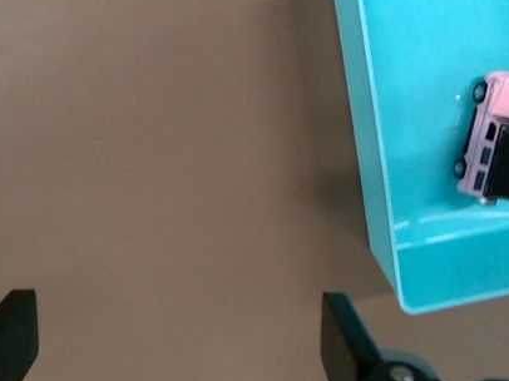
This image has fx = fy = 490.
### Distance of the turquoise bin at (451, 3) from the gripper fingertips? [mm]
about 428 millimeters

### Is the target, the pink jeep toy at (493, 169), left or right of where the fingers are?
right

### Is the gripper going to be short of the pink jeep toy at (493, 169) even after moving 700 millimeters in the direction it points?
no

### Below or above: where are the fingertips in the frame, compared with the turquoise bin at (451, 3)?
below

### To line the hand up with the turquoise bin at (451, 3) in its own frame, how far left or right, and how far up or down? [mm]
243 millimeters to the right and 144 millimeters up

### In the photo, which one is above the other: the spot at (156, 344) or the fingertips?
the fingertips

